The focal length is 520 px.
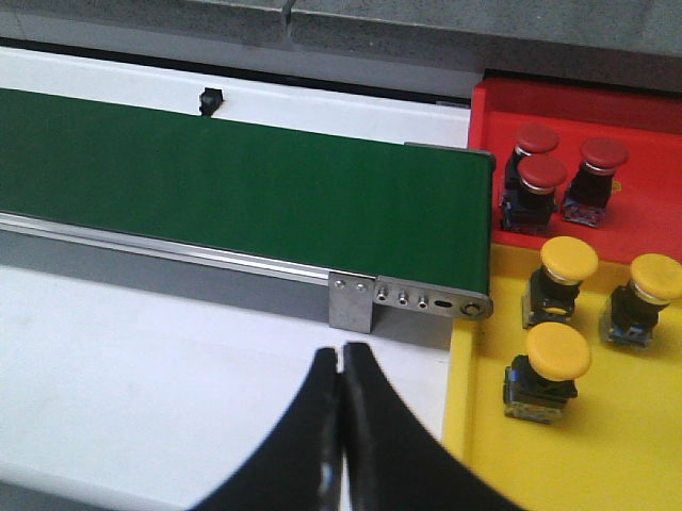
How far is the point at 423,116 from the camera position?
1.984 ft

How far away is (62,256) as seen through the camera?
46.7cm

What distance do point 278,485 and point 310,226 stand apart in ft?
1.086

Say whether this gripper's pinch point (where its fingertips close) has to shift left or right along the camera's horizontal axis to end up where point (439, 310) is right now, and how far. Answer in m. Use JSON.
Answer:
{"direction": "right", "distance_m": 0.068}

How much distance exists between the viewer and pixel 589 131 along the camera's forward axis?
1.907 ft

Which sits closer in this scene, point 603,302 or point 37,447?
point 37,447

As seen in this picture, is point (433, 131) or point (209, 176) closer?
point (209, 176)

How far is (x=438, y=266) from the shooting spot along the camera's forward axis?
367 millimetres

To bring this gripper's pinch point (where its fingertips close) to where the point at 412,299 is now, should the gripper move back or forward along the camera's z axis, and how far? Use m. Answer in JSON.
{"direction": "forward", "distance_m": 0.246}

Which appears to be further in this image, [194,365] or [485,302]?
[194,365]

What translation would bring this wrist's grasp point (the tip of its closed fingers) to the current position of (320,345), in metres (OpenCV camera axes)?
(-0.016, 0.047, 0.289)

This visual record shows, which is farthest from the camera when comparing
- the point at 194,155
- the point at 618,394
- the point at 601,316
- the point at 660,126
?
the point at 660,126

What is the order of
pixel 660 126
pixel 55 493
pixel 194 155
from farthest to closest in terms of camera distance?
pixel 660 126 → pixel 194 155 → pixel 55 493

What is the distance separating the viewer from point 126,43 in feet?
2.182

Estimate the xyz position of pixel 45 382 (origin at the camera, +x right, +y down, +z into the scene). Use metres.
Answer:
(-0.214, 0.102, 0.387)

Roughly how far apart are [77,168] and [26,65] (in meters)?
0.343

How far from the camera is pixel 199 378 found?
38.8 cm

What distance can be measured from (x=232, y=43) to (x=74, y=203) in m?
0.311

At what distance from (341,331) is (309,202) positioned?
0.105 m

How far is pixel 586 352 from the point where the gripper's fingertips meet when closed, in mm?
246

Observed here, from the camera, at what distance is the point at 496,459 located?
0.347 m

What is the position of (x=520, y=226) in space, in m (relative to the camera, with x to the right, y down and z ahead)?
(0.158, -0.015, 0.455)

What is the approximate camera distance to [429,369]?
39.2 centimetres

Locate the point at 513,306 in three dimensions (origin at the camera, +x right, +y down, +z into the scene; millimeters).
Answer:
(143, 51, 428)

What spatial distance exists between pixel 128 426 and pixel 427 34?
0.461 meters

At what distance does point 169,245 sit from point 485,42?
38.1cm

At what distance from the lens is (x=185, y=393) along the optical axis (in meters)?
0.381
